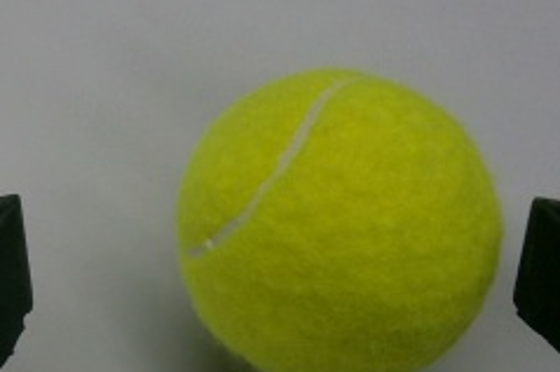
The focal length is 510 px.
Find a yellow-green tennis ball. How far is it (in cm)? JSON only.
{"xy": [340, 223], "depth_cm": 8.3}
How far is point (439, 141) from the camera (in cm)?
8.8
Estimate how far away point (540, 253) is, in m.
0.08
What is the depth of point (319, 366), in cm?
9.1
